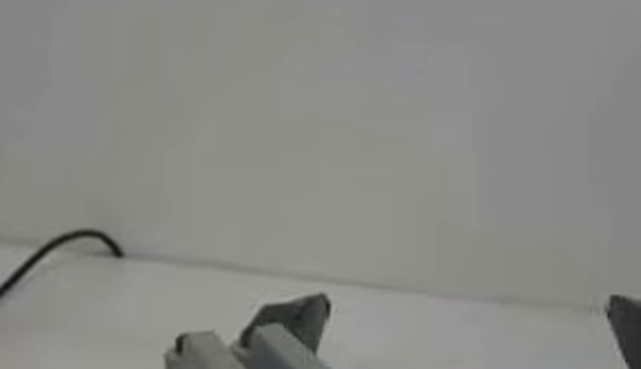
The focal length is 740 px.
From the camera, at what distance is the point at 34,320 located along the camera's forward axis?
1.936ft

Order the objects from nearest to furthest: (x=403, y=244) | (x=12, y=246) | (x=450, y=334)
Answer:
1. (x=450, y=334)
2. (x=403, y=244)
3. (x=12, y=246)

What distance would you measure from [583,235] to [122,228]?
1.353 ft

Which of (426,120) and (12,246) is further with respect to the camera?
(12,246)

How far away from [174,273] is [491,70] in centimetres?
32.6

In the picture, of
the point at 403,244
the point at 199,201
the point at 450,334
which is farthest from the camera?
the point at 199,201

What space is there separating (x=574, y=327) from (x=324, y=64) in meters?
0.283

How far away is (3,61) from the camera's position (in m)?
0.710

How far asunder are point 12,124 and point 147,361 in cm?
31.2

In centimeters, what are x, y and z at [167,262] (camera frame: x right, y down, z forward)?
(-13.3, 6.8, 69.6)

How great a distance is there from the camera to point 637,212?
0.533m

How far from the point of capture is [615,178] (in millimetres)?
533

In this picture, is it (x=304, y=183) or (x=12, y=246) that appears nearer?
(x=304, y=183)

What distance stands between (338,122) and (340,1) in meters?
0.097

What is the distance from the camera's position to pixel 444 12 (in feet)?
1.801

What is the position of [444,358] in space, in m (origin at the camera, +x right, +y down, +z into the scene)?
(0.086, 0.119, 0.507)

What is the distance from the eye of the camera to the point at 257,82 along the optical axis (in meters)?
0.622

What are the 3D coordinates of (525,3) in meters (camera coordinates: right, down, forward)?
(0.152, -0.134, 0.524)

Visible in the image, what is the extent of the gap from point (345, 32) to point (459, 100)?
0.106 m

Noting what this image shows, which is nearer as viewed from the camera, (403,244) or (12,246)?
(403,244)

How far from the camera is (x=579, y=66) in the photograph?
1.710 feet

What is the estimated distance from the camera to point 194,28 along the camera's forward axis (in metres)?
0.632

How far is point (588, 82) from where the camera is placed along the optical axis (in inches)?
20.53
